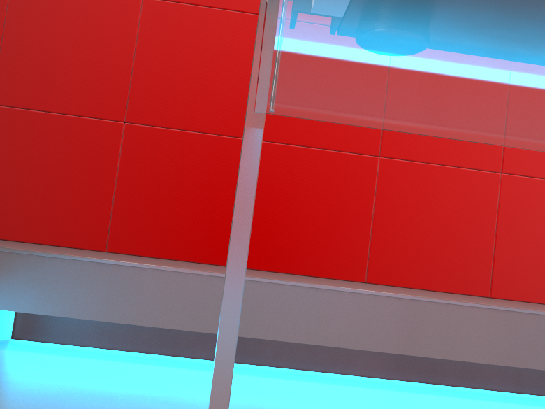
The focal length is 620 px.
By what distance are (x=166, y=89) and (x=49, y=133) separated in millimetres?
469

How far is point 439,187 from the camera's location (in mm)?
2443

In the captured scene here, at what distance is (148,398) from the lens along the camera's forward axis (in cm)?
125

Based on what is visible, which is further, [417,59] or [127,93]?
[127,93]

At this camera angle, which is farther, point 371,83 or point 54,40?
point 54,40

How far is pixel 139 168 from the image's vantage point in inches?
93.8

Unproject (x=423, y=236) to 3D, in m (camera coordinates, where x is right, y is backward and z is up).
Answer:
(0.60, -2.42, -0.13)

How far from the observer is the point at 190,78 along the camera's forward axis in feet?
7.94

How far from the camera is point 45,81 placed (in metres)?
2.39

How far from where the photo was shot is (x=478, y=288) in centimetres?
242

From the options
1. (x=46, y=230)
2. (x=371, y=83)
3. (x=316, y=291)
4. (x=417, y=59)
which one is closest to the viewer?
(x=417, y=59)

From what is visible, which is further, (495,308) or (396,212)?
(396,212)

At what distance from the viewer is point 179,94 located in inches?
95.1

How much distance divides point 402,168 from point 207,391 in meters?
1.38

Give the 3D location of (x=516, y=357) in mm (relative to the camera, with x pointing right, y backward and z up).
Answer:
(639, -1602, -401)

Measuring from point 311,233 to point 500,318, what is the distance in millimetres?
929

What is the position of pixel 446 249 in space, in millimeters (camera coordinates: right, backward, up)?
(685, -2424, -179)

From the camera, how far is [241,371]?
1637 millimetres

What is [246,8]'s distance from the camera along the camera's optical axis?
8.06 ft

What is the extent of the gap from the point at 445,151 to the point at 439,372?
3.25ft

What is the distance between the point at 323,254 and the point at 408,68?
75.5 inches

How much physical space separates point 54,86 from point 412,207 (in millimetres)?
1459

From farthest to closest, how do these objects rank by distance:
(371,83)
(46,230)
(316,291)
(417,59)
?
(46,230)
(316,291)
(371,83)
(417,59)
